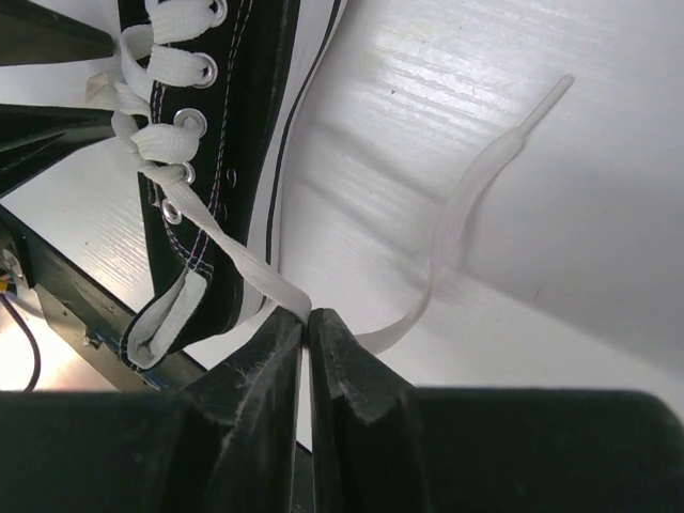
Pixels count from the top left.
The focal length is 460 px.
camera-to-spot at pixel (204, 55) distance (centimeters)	12.5
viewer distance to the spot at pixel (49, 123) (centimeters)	17.0
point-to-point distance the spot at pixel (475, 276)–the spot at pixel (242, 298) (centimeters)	9.6
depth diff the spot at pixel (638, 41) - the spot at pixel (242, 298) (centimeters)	-8.5
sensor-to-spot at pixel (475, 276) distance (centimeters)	16.5
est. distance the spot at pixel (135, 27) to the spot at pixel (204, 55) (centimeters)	3.2
